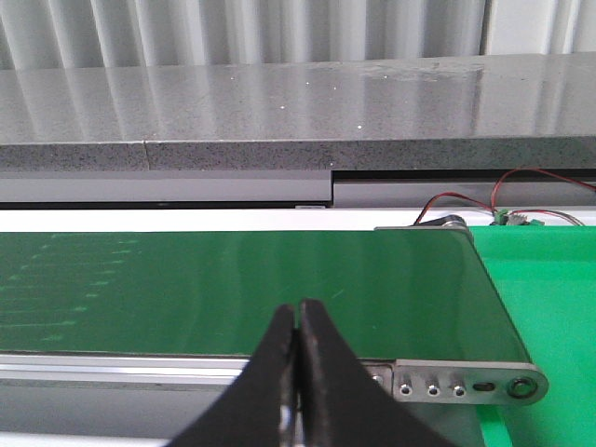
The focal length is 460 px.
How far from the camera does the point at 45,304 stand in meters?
0.315

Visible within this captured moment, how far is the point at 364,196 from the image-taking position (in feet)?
1.904

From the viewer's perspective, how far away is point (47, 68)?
43.52 inches

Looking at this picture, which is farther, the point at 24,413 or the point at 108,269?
the point at 108,269

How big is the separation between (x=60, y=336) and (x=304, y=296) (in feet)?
0.506

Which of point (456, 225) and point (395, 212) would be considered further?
point (395, 212)

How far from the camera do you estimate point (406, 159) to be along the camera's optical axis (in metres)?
0.535

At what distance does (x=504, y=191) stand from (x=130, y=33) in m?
0.867

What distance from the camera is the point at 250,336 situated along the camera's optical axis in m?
0.277

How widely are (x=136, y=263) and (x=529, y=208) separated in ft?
1.510

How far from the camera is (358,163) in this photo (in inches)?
21.35

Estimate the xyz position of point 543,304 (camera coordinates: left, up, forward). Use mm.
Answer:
(-210, -77, 391)

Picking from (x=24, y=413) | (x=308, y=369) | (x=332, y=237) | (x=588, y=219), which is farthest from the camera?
(x=588, y=219)

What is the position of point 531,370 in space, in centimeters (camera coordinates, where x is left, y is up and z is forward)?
(-12.5, -8.4, 24.6)

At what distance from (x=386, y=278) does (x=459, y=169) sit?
279 mm

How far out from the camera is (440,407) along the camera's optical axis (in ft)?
0.877

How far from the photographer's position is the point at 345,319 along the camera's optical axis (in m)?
0.287

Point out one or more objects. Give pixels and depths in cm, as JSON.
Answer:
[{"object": "bright green bin", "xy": [549, 307], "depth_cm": 38.6}]
